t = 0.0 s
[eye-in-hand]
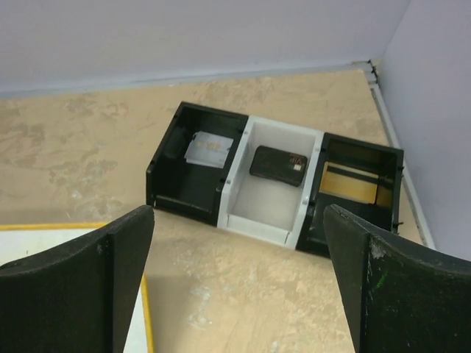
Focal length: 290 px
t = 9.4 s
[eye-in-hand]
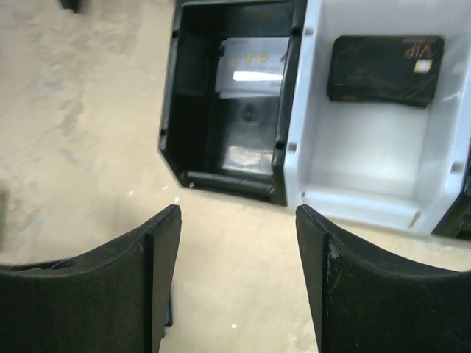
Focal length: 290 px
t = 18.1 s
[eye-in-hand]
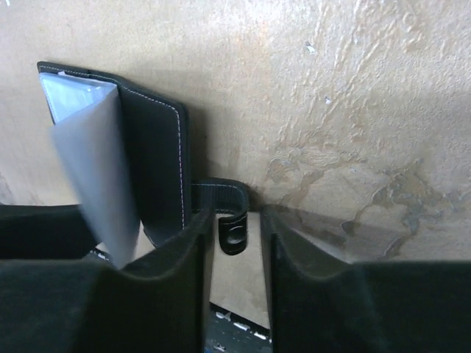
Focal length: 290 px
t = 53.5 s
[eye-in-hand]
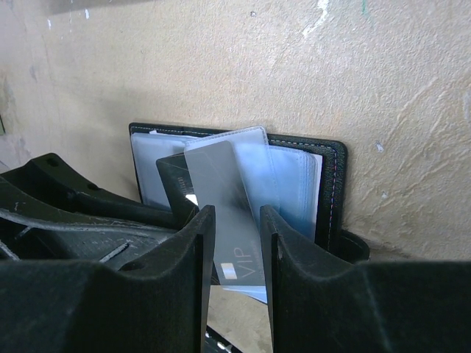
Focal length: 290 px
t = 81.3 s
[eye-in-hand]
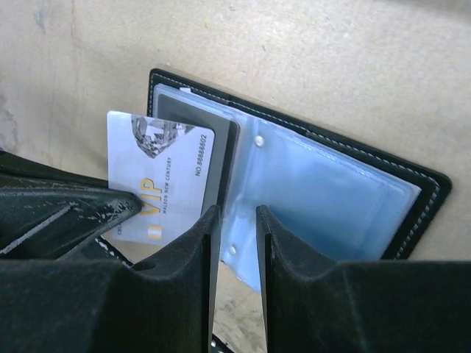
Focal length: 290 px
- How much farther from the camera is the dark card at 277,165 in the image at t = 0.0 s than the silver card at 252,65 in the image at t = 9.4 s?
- 177 millimeters
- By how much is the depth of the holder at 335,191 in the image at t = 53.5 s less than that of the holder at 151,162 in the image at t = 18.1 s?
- 34 millimeters
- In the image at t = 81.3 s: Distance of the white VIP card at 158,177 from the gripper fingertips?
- 49 millimeters
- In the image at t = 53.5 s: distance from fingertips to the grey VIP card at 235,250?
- 29 millimeters
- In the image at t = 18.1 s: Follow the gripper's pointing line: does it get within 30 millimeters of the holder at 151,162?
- No
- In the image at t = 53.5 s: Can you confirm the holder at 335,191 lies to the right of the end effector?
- Yes
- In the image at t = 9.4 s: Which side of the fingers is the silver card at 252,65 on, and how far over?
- 15 millimeters to the right
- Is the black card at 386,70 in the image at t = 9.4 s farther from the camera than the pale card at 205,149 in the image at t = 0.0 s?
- No
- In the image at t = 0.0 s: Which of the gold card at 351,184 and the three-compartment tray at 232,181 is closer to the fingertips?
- The three-compartment tray
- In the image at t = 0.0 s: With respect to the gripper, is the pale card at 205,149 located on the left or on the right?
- Left
